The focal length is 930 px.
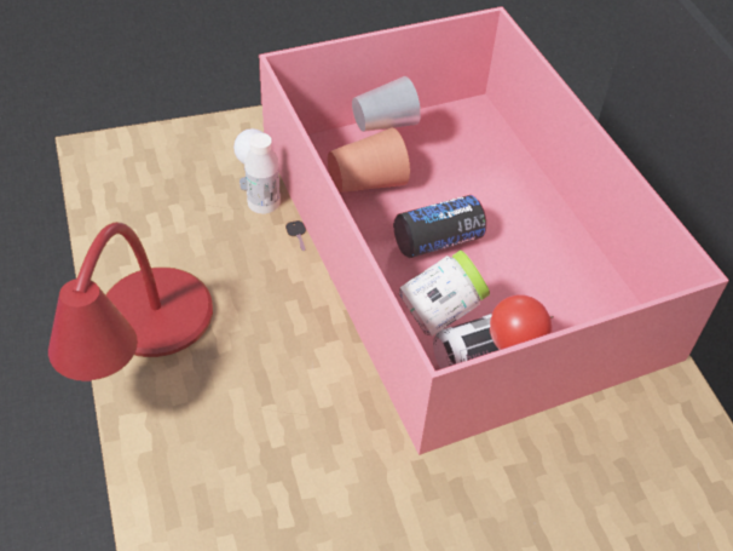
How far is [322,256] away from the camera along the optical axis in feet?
4.37

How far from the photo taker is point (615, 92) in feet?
5.78

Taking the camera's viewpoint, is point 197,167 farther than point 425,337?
Yes

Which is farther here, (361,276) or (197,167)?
(197,167)

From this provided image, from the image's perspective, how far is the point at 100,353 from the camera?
3.322 feet

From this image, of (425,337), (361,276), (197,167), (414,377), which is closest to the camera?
(414,377)

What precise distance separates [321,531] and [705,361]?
878mm

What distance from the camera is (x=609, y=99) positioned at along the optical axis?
5.866 ft

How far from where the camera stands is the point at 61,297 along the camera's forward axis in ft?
3.23

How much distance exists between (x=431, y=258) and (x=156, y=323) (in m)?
0.40

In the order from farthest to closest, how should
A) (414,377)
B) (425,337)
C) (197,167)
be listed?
(197,167) > (425,337) > (414,377)

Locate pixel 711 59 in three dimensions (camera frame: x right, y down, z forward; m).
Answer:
(0.545, -0.340, 1.456)

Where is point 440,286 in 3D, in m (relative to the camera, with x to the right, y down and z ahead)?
(0.093, 0.014, 1.160)

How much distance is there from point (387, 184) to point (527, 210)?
0.719 ft

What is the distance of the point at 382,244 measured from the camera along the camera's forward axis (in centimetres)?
136.2

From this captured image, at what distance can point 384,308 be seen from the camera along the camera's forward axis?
1.11 meters

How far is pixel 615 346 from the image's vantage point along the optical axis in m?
1.14

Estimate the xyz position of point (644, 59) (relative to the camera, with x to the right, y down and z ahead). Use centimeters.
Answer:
(49.3, -38.3, 164.3)

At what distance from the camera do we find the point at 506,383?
1.09m

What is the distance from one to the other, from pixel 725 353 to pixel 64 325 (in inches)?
43.42

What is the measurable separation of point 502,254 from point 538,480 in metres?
0.36

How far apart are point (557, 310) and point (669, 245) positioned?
0.18 m

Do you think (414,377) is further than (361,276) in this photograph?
No
